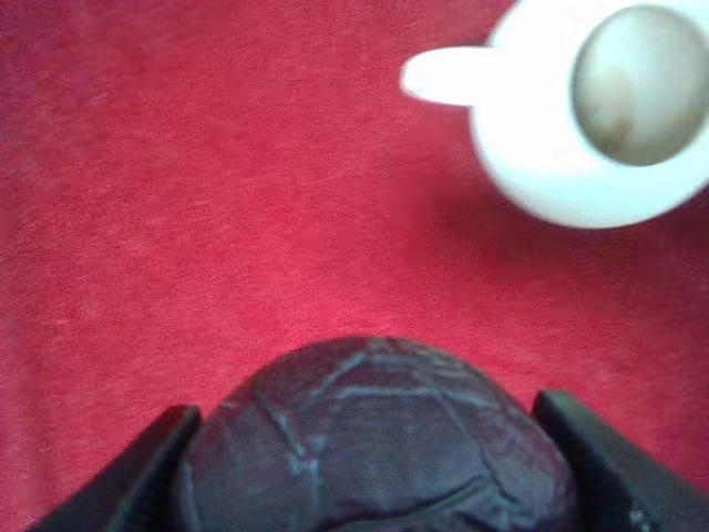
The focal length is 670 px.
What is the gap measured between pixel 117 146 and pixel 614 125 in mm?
178

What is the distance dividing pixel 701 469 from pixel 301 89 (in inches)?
8.94

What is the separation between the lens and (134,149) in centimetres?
26.0

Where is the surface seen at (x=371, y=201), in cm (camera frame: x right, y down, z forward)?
(0.7, -2.4, 26.5)

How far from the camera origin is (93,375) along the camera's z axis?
273mm

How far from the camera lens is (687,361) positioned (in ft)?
0.91

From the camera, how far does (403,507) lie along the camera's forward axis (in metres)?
0.08

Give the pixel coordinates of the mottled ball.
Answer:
[377, 444]

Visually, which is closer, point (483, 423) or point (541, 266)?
point (483, 423)

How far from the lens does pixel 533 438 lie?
0.09 metres

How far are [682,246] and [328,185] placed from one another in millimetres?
143

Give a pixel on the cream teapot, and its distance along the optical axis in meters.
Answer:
[604, 111], 0.207 meters

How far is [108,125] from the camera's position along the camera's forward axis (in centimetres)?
25.9

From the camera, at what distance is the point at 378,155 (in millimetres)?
263

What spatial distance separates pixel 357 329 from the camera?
0.892ft

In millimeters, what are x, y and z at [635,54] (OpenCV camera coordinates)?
(85, -63, 205)

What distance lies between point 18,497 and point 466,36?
257 millimetres

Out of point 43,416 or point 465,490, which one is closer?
point 465,490

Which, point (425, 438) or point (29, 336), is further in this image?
point (29, 336)
